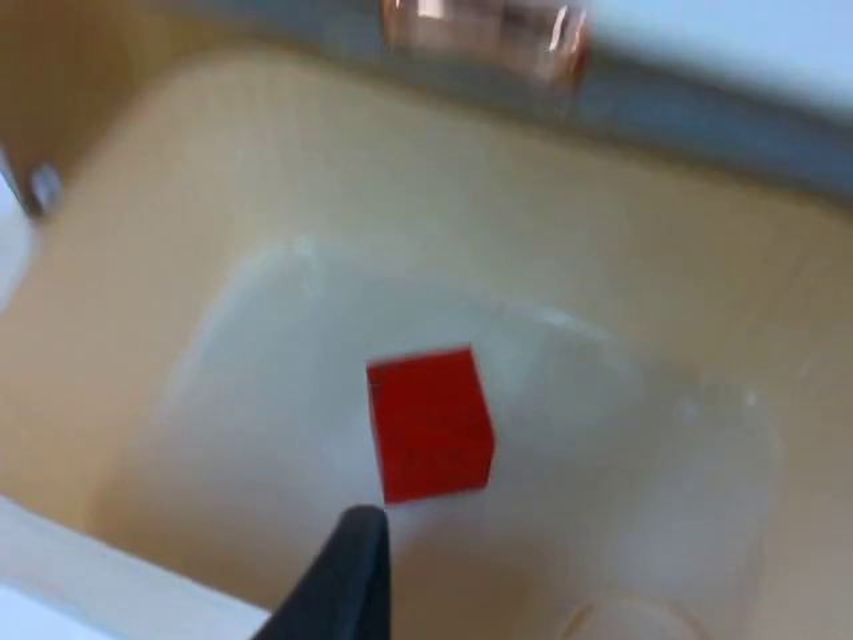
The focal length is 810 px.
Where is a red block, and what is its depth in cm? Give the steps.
Pixel: (433, 436)
Endpoints: (375, 434), (488, 415)
Size in pixels = √((488 - 375)² + (434 - 415)²) = 115 px
Physical size ≈ 4.9 cm
Distance = focal length · physical size / size in pixels = 810 · 4.9 / 115 = 34.5 cm
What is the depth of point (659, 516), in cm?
39.9
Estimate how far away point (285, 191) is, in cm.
44.5
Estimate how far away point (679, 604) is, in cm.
37.8
